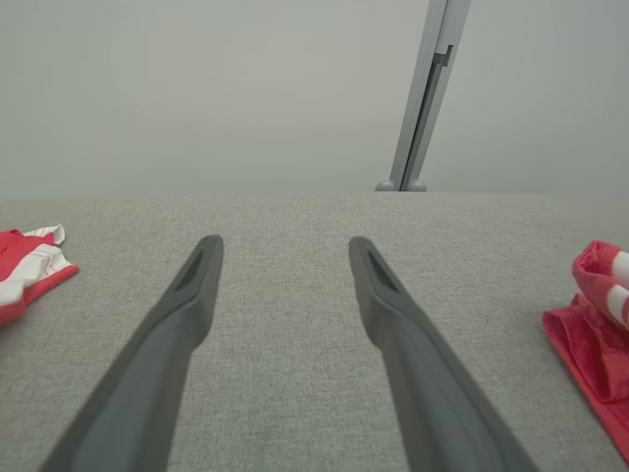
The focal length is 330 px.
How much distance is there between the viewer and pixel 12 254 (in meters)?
0.234

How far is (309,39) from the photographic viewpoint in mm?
528

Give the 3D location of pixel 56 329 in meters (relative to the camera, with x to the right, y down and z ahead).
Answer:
(-0.163, 0.060, 0.197)

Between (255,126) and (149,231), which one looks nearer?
(149,231)

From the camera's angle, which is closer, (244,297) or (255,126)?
(244,297)

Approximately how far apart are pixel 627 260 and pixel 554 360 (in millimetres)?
72

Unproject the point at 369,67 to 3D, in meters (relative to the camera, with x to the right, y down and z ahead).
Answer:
(0.095, -0.292, 0.567)

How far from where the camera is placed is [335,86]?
577 millimetres

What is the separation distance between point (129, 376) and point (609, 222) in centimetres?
47.4

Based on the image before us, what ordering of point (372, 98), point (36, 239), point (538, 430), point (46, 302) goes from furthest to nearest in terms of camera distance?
point (372, 98)
point (36, 239)
point (46, 302)
point (538, 430)

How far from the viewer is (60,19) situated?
0.464 metres

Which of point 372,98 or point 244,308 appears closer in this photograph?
point 244,308

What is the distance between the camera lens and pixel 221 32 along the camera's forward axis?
507 mm

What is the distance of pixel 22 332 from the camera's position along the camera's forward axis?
19.4cm

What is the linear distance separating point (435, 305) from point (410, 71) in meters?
0.489

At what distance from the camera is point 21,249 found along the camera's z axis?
0.238m

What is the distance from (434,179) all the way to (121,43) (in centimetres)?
63.9

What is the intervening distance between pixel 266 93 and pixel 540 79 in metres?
0.504

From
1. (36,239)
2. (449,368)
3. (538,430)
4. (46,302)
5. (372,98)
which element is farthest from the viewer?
(372,98)

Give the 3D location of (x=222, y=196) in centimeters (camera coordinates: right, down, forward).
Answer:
(-10.5, -4.5, 36.8)

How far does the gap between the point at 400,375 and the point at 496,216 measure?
0.345 meters

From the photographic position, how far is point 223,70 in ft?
1.772

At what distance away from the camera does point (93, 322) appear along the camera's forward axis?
204mm
